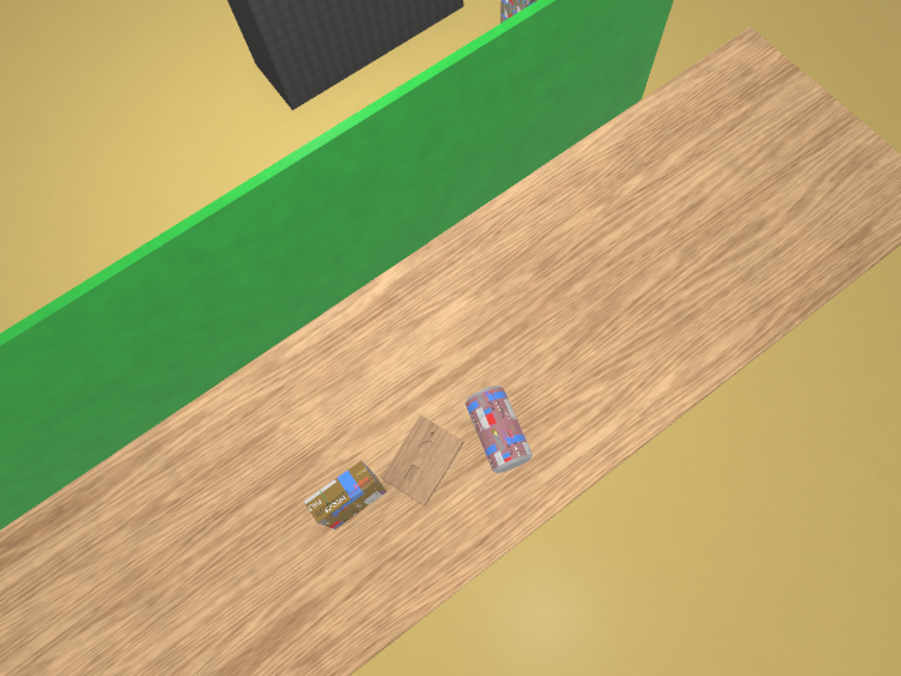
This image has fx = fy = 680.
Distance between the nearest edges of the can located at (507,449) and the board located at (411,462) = 27 mm
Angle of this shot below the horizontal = 70 degrees
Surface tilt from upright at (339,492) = 90 degrees
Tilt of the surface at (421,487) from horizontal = 0 degrees
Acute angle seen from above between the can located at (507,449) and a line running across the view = 69 degrees
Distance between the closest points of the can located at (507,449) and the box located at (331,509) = 164 mm
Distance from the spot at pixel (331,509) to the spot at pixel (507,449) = 270 mm
